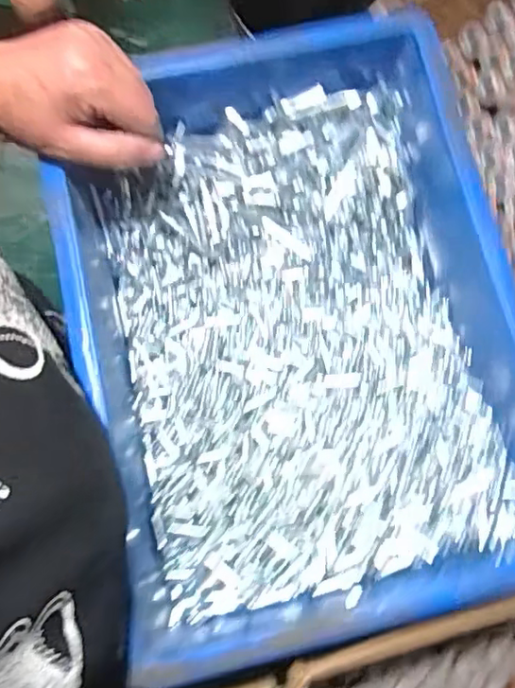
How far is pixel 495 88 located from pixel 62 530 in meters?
0.465

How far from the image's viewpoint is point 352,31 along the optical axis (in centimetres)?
42.7

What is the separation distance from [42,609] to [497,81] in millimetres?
496

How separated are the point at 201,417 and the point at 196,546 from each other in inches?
3.48

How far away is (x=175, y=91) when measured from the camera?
44.1 centimetres

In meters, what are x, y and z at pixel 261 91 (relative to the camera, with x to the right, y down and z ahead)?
(0.004, -0.197, 0.458)

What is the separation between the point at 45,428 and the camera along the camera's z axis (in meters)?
0.282

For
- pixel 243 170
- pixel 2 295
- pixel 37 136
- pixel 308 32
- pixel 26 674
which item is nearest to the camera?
pixel 26 674

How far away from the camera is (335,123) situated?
47.9 cm

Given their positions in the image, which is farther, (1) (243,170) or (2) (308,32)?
(1) (243,170)

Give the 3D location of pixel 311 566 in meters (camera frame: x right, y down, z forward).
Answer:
(0.037, 0.148, 0.382)

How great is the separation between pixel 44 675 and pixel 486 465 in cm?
29.6

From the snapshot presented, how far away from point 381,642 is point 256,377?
20.2 cm

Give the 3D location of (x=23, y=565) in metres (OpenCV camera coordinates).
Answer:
(-0.094, 0.090, 0.240)

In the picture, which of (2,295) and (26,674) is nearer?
(26,674)

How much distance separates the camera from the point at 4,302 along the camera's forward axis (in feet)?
0.976

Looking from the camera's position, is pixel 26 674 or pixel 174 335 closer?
pixel 26 674

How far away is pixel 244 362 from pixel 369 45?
0.859 ft

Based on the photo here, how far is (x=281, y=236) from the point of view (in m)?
0.479

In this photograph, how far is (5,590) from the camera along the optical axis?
0.756ft

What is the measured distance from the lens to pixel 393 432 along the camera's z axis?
418 millimetres

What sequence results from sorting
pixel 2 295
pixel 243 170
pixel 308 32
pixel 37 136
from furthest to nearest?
pixel 243 170, pixel 308 32, pixel 37 136, pixel 2 295

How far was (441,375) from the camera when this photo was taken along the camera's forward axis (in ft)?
1.416
